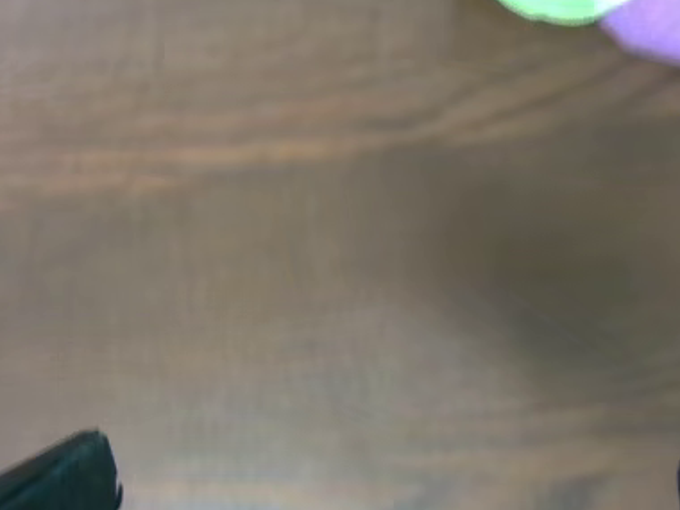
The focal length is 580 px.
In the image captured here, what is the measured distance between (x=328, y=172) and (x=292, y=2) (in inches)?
5.01

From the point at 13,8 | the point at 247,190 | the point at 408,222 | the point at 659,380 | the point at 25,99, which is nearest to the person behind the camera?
the point at 659,380

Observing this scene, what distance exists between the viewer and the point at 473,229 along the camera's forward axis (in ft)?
0.99

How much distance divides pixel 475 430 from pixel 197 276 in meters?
0.16

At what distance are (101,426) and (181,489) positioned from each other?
0.05 meters

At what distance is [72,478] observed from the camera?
0.09m

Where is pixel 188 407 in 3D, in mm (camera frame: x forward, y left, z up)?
(294, 74, -76)

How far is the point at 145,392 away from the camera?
30.0cm

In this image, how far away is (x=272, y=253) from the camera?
1.035 ft

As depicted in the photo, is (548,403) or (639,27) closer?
(548,403)

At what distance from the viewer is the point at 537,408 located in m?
0.26

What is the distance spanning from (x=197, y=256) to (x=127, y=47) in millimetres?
159

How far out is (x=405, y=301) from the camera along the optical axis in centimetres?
29.4

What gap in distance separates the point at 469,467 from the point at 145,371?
168 mm

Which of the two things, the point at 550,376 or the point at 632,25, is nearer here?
the point at 550,376

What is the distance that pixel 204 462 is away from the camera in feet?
0.93

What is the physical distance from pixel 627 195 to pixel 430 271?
111 millimetres

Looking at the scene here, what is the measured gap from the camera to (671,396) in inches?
10.04

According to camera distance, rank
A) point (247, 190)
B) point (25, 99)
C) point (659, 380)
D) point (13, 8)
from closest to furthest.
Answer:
point (659, 380), point (247, 190), point (25, 99), point (13, 8)

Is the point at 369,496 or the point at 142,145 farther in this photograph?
the point at 142,145

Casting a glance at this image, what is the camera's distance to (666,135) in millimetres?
300

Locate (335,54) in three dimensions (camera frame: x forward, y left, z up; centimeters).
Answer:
(35.6, 0.2, 12.2)

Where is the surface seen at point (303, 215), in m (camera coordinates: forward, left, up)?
(0.320, 0.019, 0.021)
